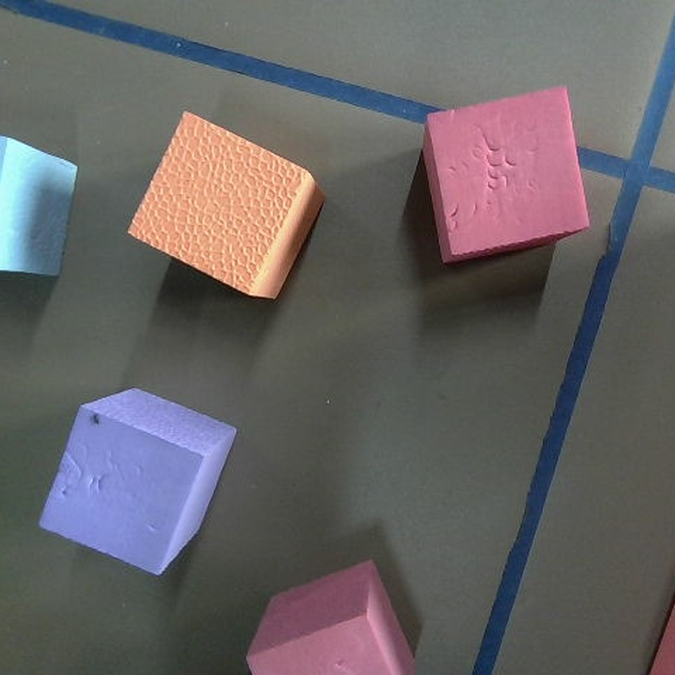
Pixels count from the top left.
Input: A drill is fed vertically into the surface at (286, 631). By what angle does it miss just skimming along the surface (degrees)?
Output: 4
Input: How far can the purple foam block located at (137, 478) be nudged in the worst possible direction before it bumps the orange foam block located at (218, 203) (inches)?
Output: 2.7
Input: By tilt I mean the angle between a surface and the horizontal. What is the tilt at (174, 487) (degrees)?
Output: 3
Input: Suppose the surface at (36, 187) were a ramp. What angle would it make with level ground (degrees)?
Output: 88
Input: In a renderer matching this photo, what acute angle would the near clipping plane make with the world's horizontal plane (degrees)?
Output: 6
